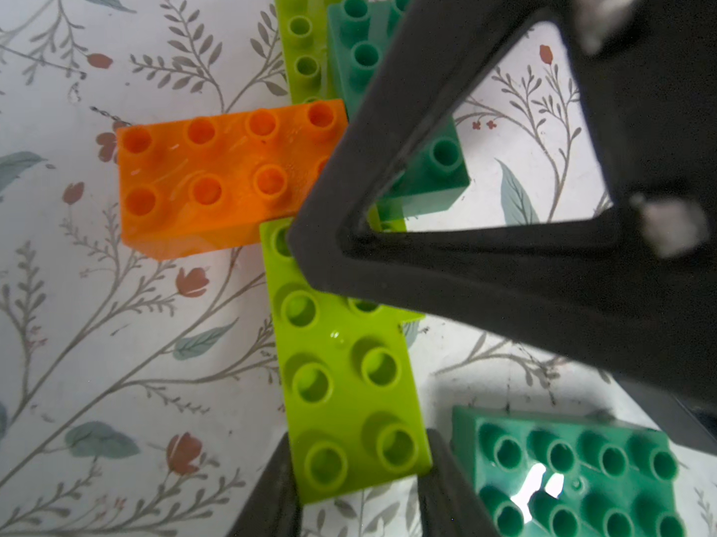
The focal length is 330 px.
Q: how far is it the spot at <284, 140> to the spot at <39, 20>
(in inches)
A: 5.1 in
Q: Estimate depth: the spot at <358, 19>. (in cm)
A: 10.4 cm
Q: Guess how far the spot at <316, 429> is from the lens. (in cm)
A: 7.8 cm
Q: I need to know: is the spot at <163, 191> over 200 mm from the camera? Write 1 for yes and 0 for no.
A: 0
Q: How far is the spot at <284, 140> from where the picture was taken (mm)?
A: 95 mm
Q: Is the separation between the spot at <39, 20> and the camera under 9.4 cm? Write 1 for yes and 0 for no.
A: 0
